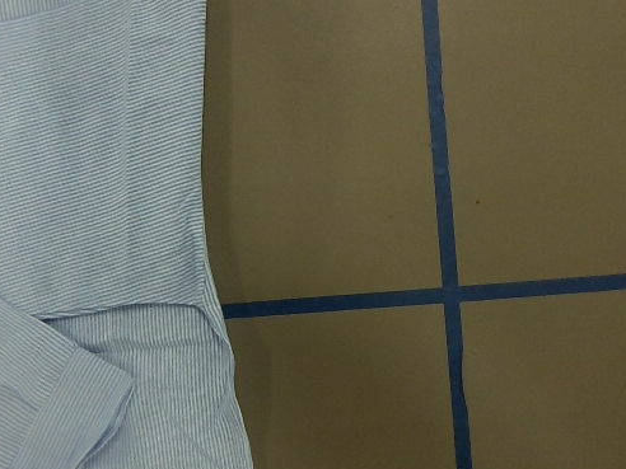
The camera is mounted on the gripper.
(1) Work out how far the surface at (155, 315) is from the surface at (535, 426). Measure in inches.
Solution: 9.7 in
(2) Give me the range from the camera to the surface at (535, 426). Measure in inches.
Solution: 14.8 in
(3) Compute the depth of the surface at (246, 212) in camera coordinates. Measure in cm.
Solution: 37.4 cm
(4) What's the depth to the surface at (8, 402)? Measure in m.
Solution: 0.378 m
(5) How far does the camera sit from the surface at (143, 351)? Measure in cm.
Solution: 37.7 cm
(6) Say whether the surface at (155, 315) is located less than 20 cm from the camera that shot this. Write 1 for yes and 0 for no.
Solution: 0
